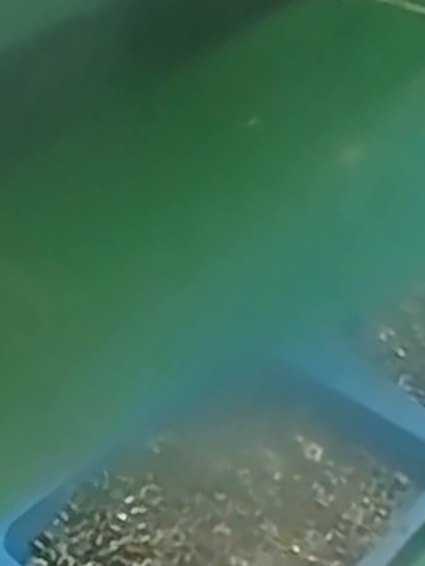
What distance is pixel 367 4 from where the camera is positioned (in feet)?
2.544

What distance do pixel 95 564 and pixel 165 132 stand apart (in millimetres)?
566

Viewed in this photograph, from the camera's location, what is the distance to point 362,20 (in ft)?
2.542

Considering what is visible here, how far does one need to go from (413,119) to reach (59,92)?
0.320 metres

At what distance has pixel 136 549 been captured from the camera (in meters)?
0.357

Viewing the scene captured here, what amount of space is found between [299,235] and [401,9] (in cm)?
21.3

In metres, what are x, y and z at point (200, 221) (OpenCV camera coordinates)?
(-0.010, -0.055, 0.891)

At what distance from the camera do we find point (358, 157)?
0.804 meters

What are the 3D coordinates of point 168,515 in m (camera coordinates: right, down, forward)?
(-0.016, 0.085, 0.369)

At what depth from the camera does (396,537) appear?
0.347m

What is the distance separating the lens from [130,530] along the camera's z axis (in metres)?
0.364

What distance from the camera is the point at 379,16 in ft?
2.513

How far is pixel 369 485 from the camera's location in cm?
38.5

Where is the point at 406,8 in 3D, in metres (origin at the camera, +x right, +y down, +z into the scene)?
(0.149, -0.211, 0.754)

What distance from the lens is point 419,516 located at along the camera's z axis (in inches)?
13.94
